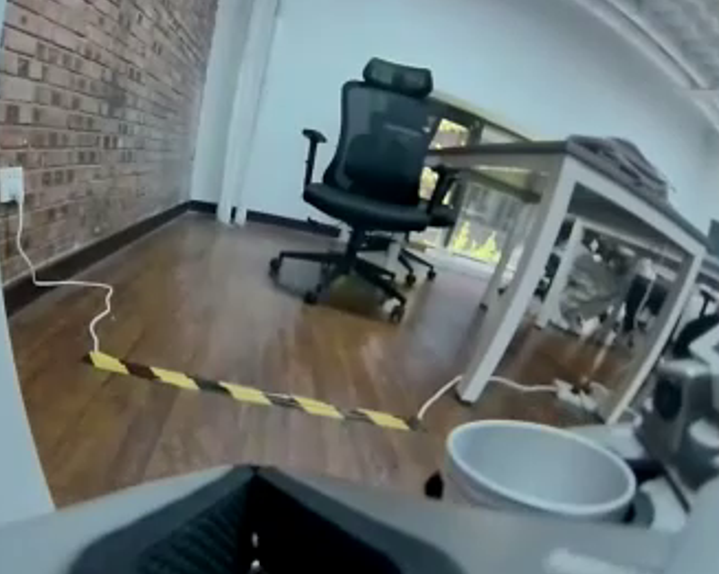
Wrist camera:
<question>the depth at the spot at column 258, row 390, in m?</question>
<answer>0.70</answer>
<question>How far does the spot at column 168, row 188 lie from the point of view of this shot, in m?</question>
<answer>1.71</answer>
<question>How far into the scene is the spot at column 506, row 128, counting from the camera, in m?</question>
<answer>2.74</answer>
